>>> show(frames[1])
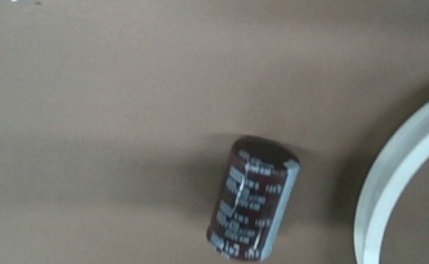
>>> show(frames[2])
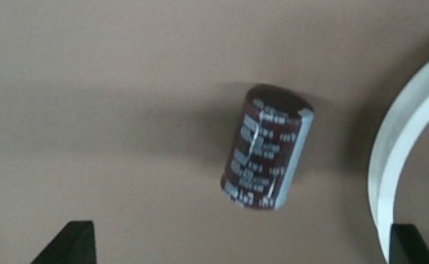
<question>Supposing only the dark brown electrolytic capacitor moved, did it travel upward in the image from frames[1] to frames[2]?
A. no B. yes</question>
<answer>B</answer>
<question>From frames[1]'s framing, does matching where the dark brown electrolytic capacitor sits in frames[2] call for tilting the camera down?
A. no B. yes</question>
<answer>B</answer>
